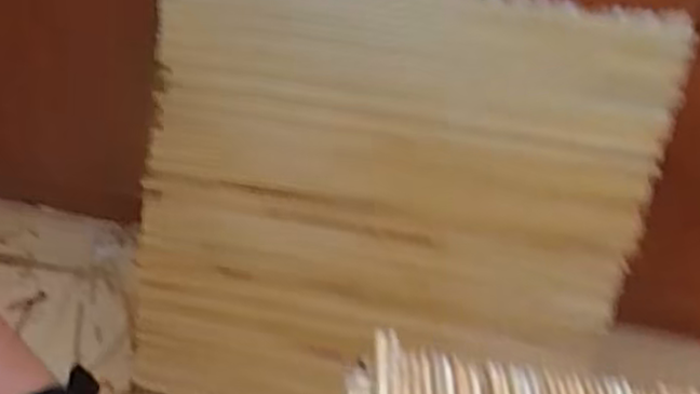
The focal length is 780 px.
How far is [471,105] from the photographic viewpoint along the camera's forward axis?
70.9 centimetres

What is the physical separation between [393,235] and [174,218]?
0.218m

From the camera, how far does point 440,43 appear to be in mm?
688

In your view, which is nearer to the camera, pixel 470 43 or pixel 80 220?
pixel 470 43

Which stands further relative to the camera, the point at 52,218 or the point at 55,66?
the point at 52,218

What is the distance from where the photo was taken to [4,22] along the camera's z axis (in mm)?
768

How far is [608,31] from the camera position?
0.677 metres

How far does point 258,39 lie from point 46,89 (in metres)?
0.267

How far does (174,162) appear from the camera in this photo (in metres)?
0.753

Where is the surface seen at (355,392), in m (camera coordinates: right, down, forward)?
(0.002, 0.093, 0.385)

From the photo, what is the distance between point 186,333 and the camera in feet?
2.671

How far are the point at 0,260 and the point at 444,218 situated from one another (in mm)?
579

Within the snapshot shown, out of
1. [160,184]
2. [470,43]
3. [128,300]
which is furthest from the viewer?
[128,300]

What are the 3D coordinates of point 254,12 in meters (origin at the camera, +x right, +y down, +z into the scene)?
(-0.086, -0.167, 0.694)

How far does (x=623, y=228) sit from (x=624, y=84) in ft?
0.431

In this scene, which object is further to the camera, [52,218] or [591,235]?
[52,218]

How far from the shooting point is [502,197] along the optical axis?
738 millimetres

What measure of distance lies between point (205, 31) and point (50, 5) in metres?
0.175

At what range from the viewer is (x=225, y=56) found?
71.1 cm

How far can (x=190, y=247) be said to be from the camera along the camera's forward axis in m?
0.788

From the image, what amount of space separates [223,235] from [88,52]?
23.1 centimetres

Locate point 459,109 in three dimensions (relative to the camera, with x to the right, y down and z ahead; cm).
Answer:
(9.7, -7.9, 71.2)

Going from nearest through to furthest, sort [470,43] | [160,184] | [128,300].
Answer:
1. [470,43]
2. [160,184]
3. [128,300]
